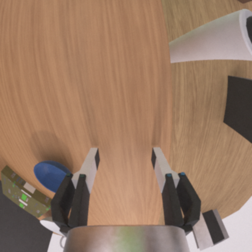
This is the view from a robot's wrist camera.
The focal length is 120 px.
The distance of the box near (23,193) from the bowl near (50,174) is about 137 mm.
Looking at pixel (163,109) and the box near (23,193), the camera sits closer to pixel (163,109).
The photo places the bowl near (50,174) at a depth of 195 mm.
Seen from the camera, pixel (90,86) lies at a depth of 137 mm.
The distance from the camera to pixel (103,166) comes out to 189 mm.
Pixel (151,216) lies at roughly 276 mm from the camera.
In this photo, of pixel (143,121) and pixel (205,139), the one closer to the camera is pixel (143,121).
